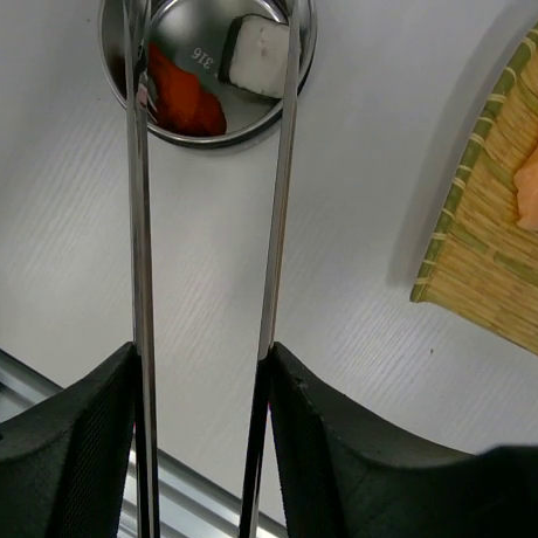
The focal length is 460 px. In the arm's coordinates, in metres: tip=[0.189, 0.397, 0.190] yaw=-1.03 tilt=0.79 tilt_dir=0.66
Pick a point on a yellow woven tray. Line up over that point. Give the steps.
Yellow woven tray: pixel (470, 257)
Where the gripper would land: (234, 291)
Offset right in the picture ≈ 0.147 m
Offset up in the picture ≈ 0.025 m
Picture right, in the arm's axes = (cos(yaw), sin(yaw)) = (cos(-1.03), sin(-1.03)) = (0.515, -0.857)
Picture up, in the arm's axes = (-sin(yaw), cos(yaw)) = (0.857, 0.515)
Move = offset right × picture right + offset up × picture up = 0.147 × (0.515, -0.857) + 0.025 × (0.857, 0.515) = (0.097, -0.113) m
Target = tip + move = (0.189, 0.397) + (0.097, -0.113) = (0.286, 0.284) m
Length of the move = √(0.097² + (-0.113)²) = 0.149 m
Lined up to begin with (within 0.02 m)? 0.149 ≥ 0.02, so no
